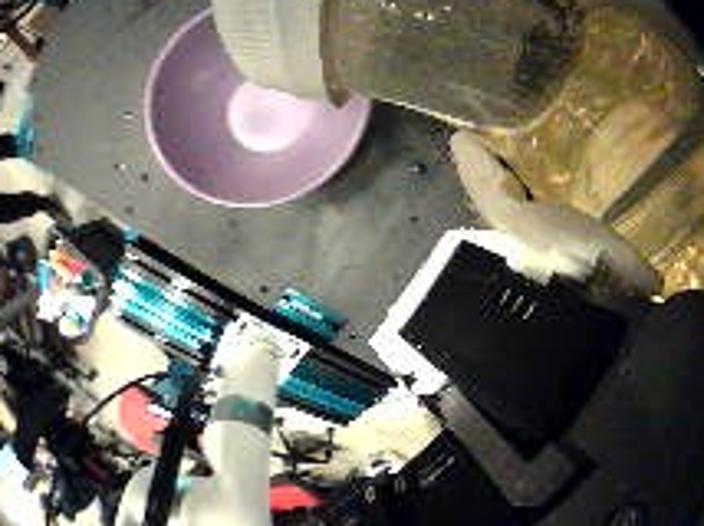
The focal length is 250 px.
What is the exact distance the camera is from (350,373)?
1.711 ft

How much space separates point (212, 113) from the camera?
0.694ft

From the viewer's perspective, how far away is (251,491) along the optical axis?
22.1cm

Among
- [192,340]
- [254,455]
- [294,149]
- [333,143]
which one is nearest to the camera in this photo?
[333,143]

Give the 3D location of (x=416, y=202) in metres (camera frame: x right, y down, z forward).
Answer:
(0.072, -0.068, 0.282)

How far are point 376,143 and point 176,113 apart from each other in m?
0.20

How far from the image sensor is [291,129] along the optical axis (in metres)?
0.23

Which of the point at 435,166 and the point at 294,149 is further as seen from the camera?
the point at 435,166

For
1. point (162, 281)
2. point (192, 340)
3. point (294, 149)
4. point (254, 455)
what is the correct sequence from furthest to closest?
point (192, 340) > point (162, 281) > point (254, 455) > point (294, 149)

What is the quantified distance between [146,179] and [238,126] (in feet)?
0.45

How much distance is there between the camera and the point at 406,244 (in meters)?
0.30

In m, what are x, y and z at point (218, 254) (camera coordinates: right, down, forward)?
(-0.159, -0.012, 0.283)

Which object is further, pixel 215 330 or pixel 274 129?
pixel 215 330

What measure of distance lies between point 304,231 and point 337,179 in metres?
0.07

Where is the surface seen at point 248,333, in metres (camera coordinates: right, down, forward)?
(-0.182, 0.124, 0.419)

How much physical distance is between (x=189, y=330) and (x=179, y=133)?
369mm

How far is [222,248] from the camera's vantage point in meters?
0.28

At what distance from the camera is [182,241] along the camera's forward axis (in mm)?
274

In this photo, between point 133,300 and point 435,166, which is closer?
point 435,166

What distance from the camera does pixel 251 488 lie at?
0.22m

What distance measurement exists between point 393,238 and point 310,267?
0.10 m

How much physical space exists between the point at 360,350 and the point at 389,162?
241 millimetres

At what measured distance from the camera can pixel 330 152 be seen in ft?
0.62
